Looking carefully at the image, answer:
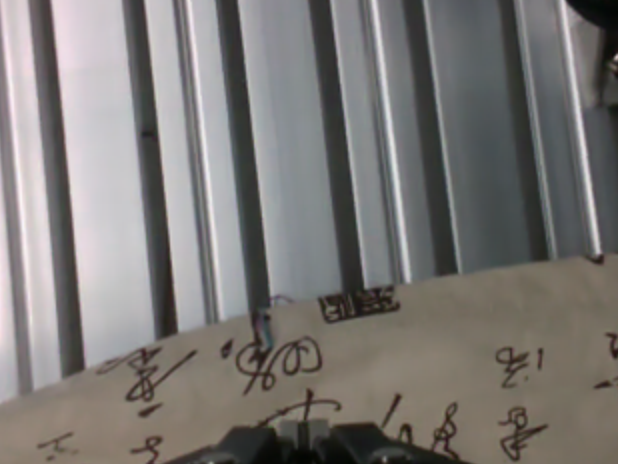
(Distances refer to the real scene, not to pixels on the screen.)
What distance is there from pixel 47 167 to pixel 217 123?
0.074 meters

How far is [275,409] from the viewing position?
1.216 feet

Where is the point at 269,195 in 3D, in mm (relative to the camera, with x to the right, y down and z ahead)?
(-17, -16, 382)

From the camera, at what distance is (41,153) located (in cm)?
38.5

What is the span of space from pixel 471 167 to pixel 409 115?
0.112 ft

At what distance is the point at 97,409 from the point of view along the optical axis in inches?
14.14

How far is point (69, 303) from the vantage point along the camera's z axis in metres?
0.382

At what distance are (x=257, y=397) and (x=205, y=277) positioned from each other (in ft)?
0.179

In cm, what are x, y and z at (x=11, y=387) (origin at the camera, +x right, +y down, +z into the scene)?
(-12.4, 6.4, 38.2)

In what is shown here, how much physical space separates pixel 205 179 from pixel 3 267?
9.2cm

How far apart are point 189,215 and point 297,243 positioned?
0.155 ft

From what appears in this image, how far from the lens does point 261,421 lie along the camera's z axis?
0.370 metres

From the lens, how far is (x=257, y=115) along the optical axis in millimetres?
383

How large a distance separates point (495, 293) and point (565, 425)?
0.060 m

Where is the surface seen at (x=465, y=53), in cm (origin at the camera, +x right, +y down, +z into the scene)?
(6.7, -7.6, 38.2)

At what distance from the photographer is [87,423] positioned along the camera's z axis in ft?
1.181

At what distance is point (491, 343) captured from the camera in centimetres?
36.9

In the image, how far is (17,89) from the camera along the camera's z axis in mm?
386
